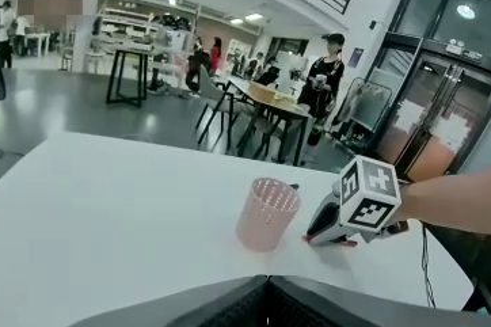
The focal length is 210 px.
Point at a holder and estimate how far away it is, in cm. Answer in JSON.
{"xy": [267, 213], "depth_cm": 30.1}
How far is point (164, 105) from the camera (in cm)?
289.0
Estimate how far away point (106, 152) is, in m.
0.395
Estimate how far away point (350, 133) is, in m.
4.425
